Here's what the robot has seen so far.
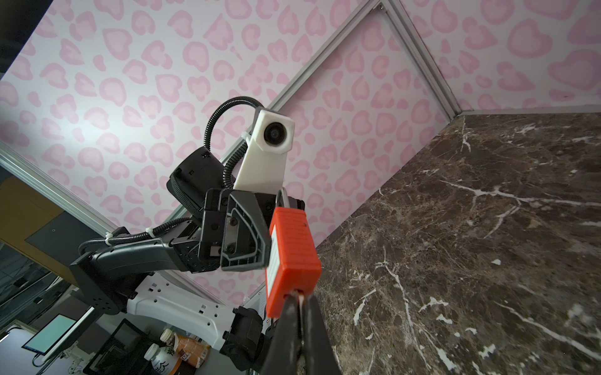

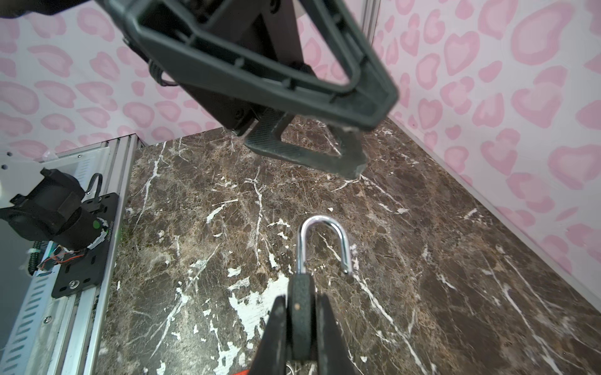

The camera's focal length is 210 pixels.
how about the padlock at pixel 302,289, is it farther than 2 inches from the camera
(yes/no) Yes
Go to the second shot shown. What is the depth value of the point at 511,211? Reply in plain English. The point at 511,211 sits about 16.3 inches away.
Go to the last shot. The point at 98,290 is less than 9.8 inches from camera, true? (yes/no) No
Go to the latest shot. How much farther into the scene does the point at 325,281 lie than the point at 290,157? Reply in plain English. My estimate is 8.5 inches.
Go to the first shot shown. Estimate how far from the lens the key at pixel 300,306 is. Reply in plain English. 3.3 inches from the camera.
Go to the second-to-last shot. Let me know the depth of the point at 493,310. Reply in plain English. The depth is 10.9 inches.
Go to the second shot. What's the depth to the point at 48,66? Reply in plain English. Close to 18.1 inches.
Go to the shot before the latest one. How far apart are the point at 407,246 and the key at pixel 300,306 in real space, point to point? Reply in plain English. That's roughly 16.9 inches.
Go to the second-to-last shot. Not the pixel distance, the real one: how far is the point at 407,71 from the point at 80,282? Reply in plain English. Looks like 35.3 inches.
